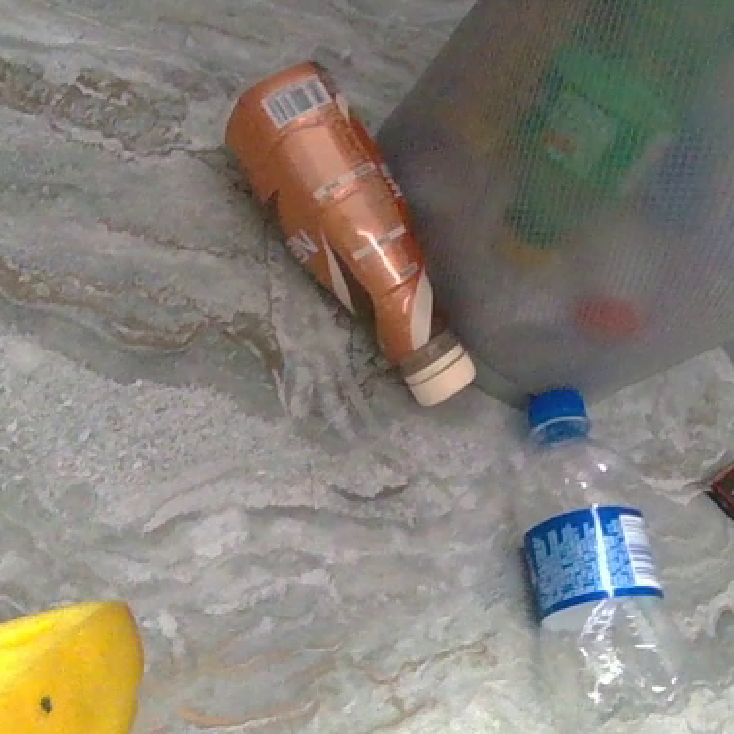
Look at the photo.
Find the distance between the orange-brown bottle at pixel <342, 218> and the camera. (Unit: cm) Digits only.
33.6
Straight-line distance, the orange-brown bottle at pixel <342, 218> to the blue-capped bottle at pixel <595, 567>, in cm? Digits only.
18.9
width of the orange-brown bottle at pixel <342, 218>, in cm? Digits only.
5.4
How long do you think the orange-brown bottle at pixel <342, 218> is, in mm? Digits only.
163
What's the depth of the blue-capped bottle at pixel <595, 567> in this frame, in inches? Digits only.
13.1
